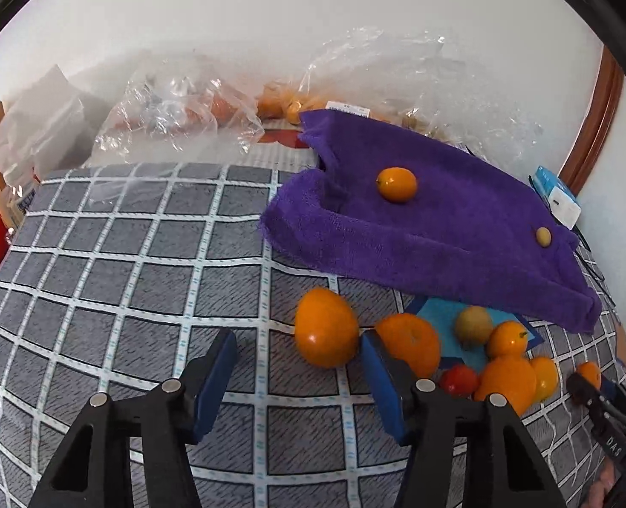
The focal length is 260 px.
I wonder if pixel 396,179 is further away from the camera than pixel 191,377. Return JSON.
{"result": true}
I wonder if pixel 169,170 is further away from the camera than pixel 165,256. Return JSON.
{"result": true}
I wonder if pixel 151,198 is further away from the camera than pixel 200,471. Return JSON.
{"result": true}
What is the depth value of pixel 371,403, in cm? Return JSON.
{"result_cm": 11.4}
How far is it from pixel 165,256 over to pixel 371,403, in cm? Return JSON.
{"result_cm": 14.8}
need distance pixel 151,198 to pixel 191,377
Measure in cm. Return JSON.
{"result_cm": 16.0}
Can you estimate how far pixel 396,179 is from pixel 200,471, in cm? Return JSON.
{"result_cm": 23.5}
